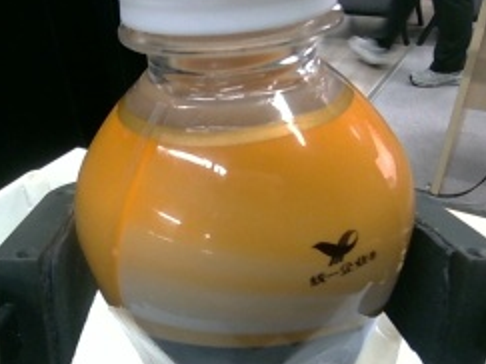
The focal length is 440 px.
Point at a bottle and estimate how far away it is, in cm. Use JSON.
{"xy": [245, 193], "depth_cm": 6.0}
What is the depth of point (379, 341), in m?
0.235
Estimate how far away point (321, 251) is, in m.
0.062
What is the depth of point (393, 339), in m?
0.223
